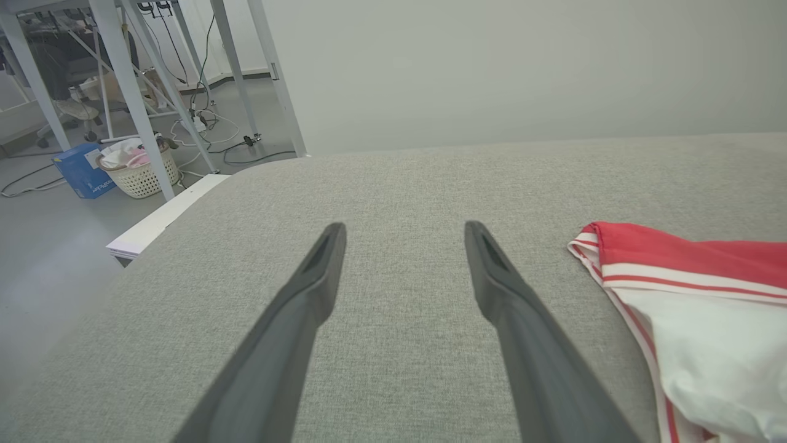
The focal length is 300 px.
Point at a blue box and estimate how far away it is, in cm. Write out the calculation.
Pixel: (86, 177)
Endpoints: (73, 147), (95, 197)
Span in pixels = sqrt((95 - 73)^2 + (197 - 147)^2) = 55 px
Physical span ≈ 22.5 cm
Distance from the camera = focal length * physical span / span in pixels = 300 * 22.5 / 55 = 122.7 cm
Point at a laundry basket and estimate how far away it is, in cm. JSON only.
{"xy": [135, 180], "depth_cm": 116.3}
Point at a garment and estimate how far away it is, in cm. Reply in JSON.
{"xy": [695, 291], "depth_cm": 18.1}
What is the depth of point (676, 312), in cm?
16.4
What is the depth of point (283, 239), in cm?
29.8
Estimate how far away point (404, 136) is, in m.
0.68
